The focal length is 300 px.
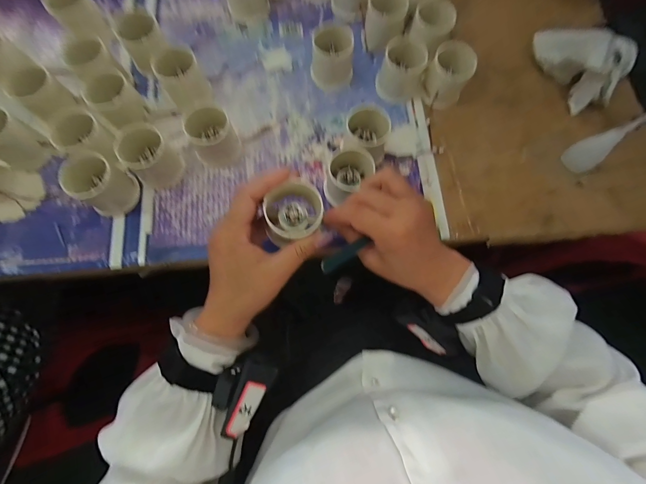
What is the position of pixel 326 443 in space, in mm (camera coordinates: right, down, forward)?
(2, 155, 228)

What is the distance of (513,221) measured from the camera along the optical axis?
0.369 m

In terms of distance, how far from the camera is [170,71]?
0.357 metres

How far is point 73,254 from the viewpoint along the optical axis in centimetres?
34.1

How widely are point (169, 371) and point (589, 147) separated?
1.673 ft

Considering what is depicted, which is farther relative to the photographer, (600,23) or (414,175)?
(600,23)

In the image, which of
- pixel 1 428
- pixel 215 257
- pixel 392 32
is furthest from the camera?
pixel 1 428

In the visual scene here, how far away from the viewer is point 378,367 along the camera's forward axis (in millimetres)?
335

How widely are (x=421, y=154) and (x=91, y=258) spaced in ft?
1.360

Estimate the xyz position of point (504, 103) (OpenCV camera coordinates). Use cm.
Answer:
(24.8, -19.0, 40.6)

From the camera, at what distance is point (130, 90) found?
0.351 m

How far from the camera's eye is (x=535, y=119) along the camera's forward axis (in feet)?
1.313

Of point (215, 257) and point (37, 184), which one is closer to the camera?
point (215, 257)

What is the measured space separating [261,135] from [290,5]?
207 millimetres

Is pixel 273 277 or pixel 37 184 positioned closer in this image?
pixel 273 277

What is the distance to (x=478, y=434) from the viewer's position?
0.221 m

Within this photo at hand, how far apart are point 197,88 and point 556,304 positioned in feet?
1.534

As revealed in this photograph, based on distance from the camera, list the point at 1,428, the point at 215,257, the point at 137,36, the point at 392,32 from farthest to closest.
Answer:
the point at 1,428 > the point at 392,32 > the point at 137,36 > the point at 215,257

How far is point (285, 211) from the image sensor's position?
272mm

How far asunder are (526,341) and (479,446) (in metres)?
0.111

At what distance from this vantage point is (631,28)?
0.484 m

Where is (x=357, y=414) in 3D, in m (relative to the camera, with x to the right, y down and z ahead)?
(0.030, 0.152, 0.261)

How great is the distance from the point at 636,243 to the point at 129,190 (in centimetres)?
101.0
